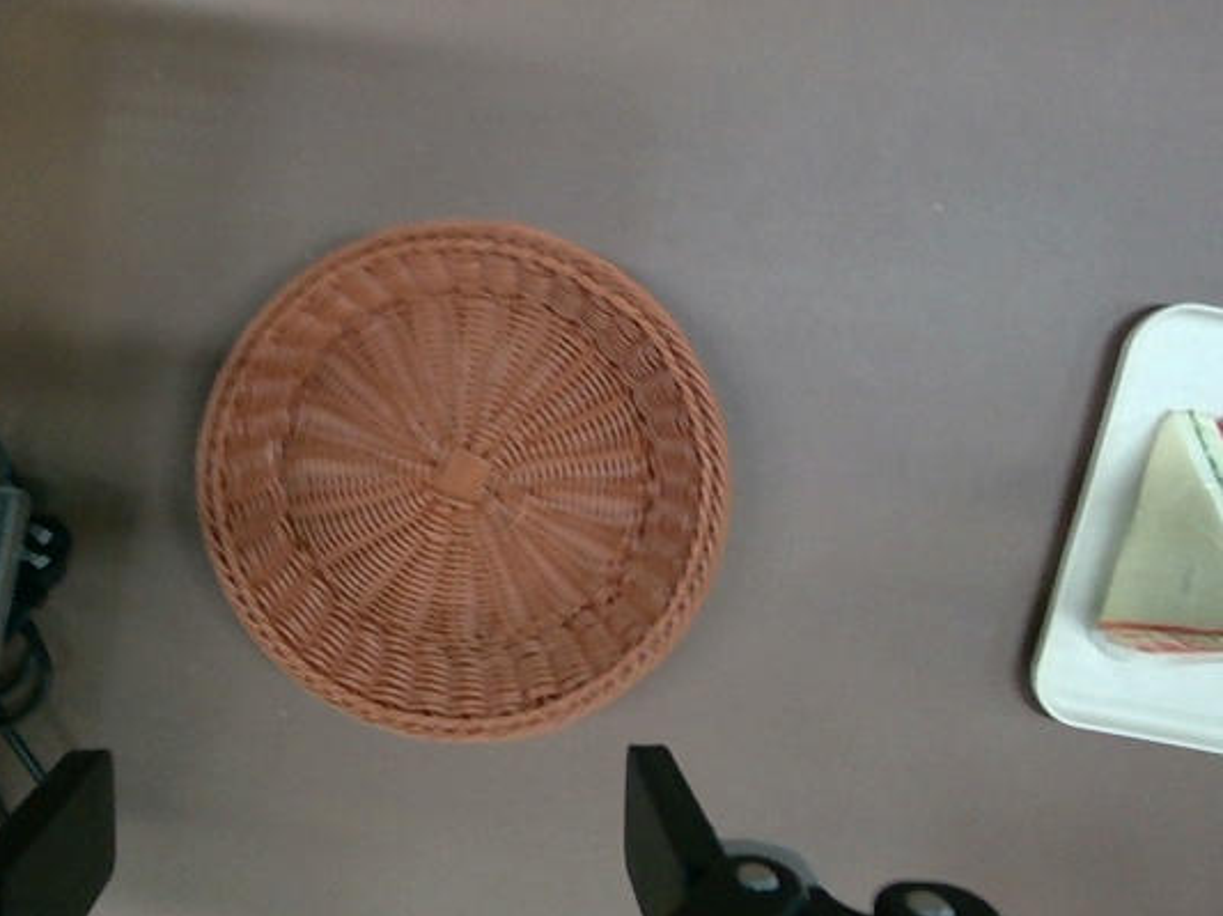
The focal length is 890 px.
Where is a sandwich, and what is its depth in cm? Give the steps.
Location: (1171, 561)
Endpoints: (1159, 423), (1159, 653)
Size in pixels = 653 - 423 = 230 px
Physical size ≈ 13.5 cm
Depth = focal length * physical size / size in pixels = 890 * 13.5 / 230 = 52.2 cm
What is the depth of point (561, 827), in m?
0.572
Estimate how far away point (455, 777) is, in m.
0.569
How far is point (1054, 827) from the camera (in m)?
0.565
